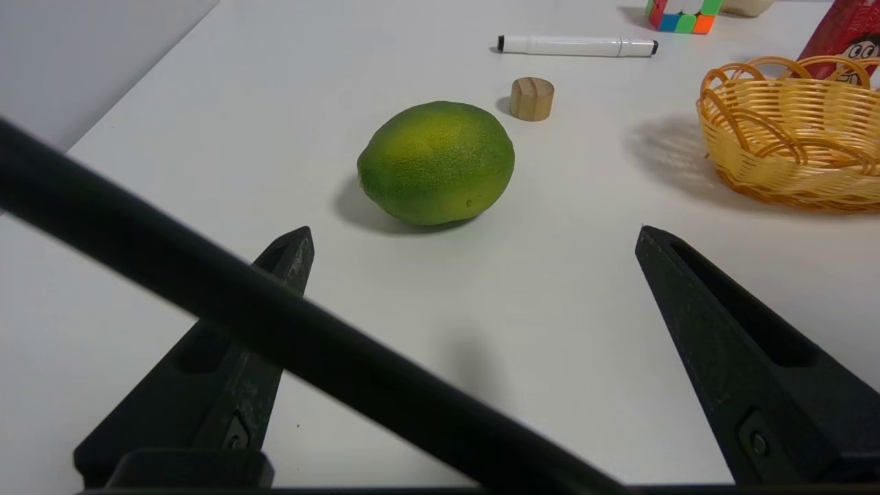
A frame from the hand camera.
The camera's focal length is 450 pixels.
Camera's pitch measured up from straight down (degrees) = 44
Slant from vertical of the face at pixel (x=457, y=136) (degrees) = 61
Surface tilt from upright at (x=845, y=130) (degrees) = 52
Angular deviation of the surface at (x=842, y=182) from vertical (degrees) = 22
